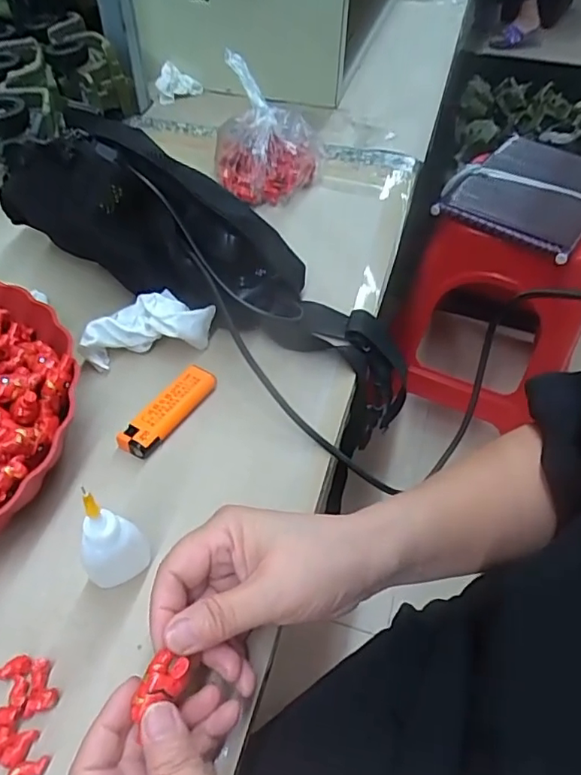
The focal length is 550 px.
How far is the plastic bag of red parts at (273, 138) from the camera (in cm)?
54.4
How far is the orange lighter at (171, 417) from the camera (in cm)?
37.3
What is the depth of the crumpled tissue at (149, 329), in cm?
40.5
